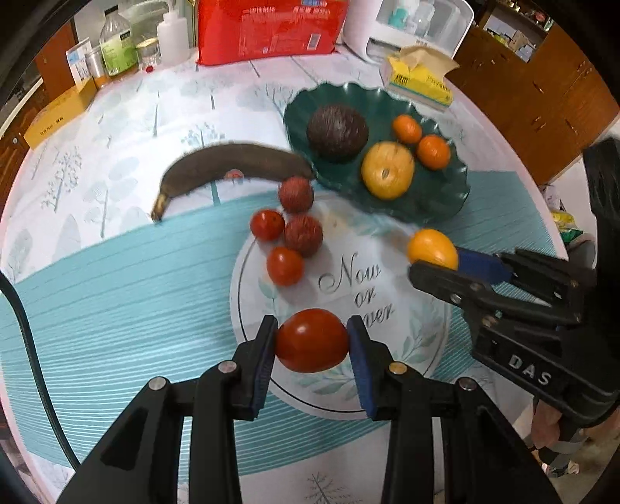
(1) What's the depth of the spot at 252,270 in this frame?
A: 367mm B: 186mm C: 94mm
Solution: B: 186mm
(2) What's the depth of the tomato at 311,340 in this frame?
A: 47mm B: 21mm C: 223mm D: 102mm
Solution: D: 102mm
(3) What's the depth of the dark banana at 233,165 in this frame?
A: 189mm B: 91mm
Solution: A: 189mm
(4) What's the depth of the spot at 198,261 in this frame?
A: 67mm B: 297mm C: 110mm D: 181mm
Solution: D: 181mm
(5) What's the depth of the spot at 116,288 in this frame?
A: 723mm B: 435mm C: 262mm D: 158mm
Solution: D: 158mm
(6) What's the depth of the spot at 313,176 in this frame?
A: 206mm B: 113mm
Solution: A: 206mm
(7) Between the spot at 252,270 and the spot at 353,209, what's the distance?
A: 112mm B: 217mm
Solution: A: 112mm
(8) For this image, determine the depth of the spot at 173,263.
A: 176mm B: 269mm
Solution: A: 176mm
